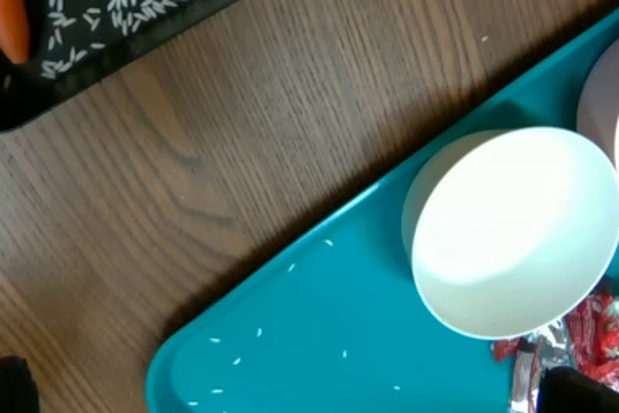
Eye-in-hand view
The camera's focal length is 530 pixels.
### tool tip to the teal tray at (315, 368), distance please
Approx. 24.7 centimeters.

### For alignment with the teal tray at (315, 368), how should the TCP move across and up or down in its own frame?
Right: 1.8 centimeters, down: 16.9 centimeters.

